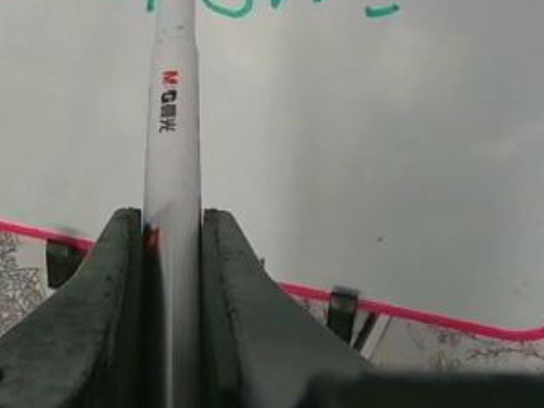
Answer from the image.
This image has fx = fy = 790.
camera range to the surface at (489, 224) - 0.369 m
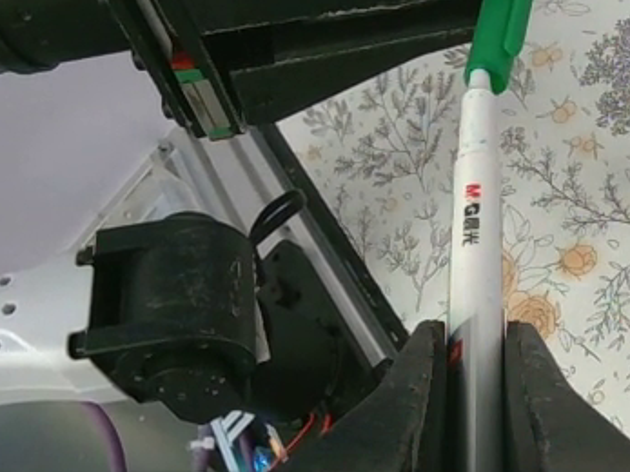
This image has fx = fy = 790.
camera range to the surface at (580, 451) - 0.083 m
